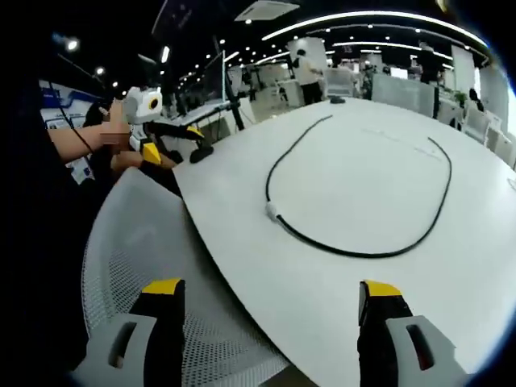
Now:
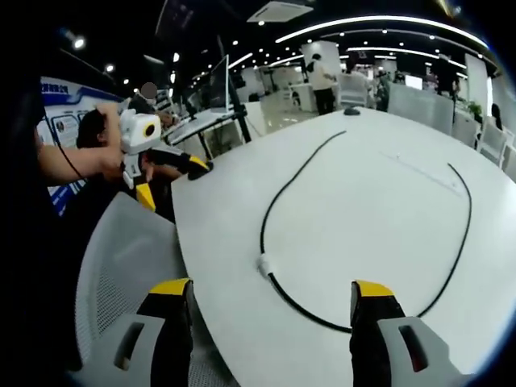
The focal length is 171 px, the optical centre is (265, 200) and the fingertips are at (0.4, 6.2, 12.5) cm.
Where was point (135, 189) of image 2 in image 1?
[143, 147]
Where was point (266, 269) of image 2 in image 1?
[274, 212]
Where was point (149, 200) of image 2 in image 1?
[157, 156]
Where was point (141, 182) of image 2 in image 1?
[148, 142]
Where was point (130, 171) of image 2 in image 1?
[136, 135]
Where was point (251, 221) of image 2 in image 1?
[255, 182]
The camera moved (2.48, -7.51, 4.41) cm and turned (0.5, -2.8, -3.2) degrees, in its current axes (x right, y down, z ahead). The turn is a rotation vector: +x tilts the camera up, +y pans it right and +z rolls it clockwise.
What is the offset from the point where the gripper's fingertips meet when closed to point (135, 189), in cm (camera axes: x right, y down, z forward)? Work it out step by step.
In image 1: (143, 147)
Lens distortion: too large to triangulate
Depth by eye ≈ 20.6 cm
Right of the camera ≈ -19.8 cm
Down from the camera ≈ -1.7 cm
Offset = (right, down, depth) − fingertips = (-19.8, -1.7, 20.6) − (0.4, 6.2, 12.5) = (-20.2, -7.9, 8.1) cm
Between the fingers? no
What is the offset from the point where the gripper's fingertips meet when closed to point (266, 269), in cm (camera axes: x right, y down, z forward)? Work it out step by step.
In image 1: (274, 212)
Lens distortion: small
With the camera's turn undone = (274, 212) rotated by (-0.5, 2.8, 3.2) degrees = (282, 214)
Disparity in y = 214 − 269 = -55 px
Pixels from centre = 214 − 200 = 14 px
Depth = (focal length × move down − pixels from centre × move ahead) ÷ disparity = (171 × (-7.51) − 14 × 4.41) ÷ (-55) = (-1284.21 − 61.74) ÷ (-55) = -1345.95 ÷ (-55) = 24.5 cm
Right of the camera ≈ 0.2 cm
Down from the camera ≈ 10.5 cm
Offset = (right, down, depth) − fingertips = (0.2, 10.5, 24.5) − (0.4, 6.2, 12.5) = (-0.2, 4.3, 12.0) cm
Between the fingers? no
